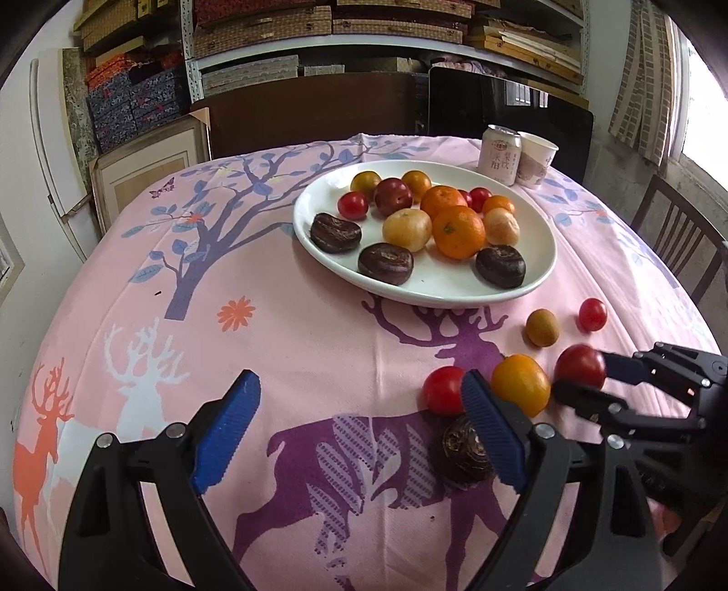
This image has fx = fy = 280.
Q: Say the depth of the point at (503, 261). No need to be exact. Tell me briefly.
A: 197 mm, roughly.
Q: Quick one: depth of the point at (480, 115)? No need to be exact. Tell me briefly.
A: Looks like 862 mm.
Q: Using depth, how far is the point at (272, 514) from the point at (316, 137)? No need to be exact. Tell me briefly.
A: 1131 mm or so.
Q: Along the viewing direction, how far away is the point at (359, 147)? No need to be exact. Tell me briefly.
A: 443 mm or so.
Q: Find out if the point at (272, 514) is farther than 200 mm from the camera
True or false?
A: false
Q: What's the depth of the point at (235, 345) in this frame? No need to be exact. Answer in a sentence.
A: I'd estimate 181 mm.
